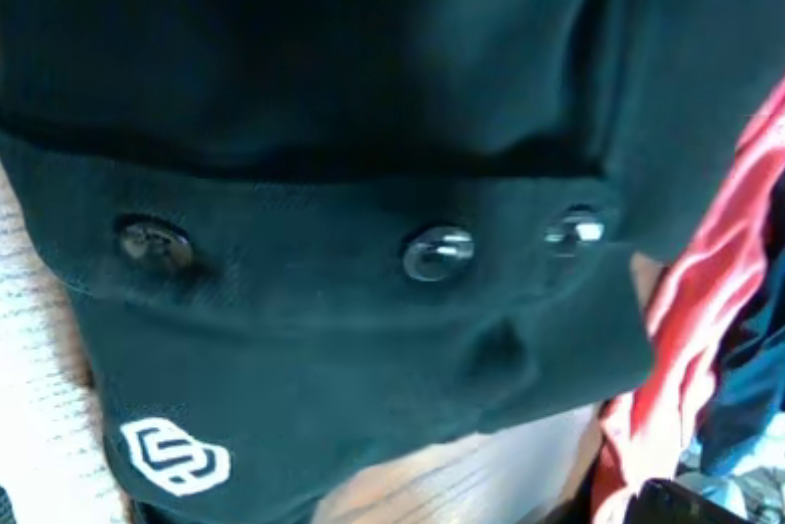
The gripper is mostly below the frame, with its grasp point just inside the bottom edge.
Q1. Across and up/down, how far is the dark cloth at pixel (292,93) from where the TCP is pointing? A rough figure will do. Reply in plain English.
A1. 0cm to the left and 5cm up in the gripper's own frame.

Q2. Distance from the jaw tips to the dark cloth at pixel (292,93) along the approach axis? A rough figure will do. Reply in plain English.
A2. Roughly 3cm.

